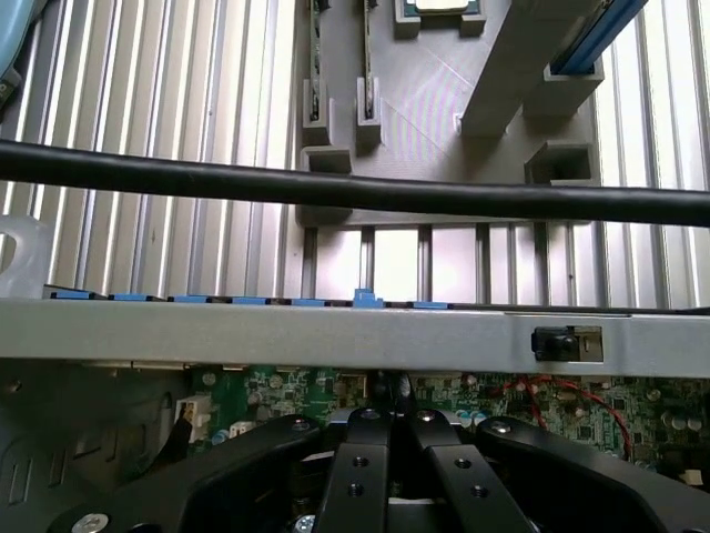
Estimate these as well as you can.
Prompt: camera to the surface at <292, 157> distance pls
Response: 30.9 cm, roughly.

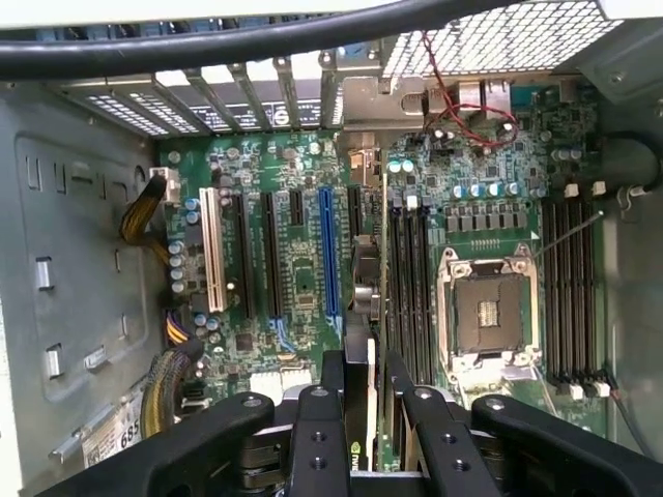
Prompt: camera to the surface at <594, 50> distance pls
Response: 22.3 cm, roughly.

